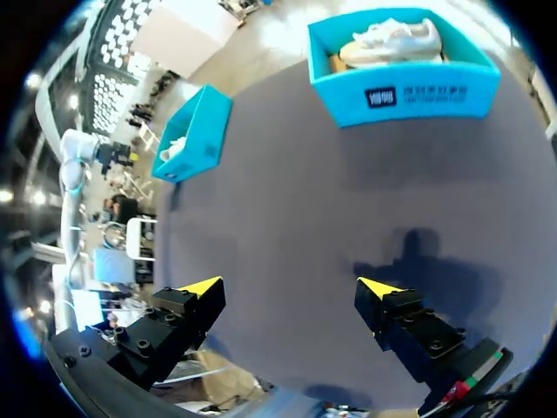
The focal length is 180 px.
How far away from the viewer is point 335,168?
35.2cm

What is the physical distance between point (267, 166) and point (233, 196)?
132mm

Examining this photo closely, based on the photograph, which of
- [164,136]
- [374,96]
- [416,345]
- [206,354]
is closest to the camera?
[416,345]

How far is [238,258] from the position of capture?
1.472 ft

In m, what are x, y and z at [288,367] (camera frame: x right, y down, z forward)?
(-0.005, 0.366, 0.326)

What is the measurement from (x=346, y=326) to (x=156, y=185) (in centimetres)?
419.0

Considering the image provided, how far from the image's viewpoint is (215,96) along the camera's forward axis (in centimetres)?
53.4

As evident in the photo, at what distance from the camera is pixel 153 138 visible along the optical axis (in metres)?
3.047

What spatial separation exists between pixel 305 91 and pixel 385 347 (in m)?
0.540

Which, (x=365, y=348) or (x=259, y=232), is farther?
(x=259, y=232)

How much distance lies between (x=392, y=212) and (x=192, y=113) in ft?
2.784

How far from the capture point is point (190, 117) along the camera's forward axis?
679 mm

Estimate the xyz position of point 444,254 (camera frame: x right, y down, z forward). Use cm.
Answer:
(26.0, 6.9, 22.3)

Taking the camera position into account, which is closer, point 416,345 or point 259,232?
point 416,345

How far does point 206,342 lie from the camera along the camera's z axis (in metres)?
0.482

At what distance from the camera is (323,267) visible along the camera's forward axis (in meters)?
0.335

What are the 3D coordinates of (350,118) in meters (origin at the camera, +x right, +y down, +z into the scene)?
(0.120, -0.192, 0.321)

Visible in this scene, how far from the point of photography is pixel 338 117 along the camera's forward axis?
1.052 feet

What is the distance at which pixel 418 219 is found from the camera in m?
0.259

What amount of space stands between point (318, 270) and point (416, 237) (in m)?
0.193

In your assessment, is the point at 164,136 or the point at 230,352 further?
the point at 164,136

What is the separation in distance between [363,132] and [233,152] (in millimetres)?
384

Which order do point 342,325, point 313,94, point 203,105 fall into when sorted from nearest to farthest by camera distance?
point 342,325 < point 313,94 < point 203,105
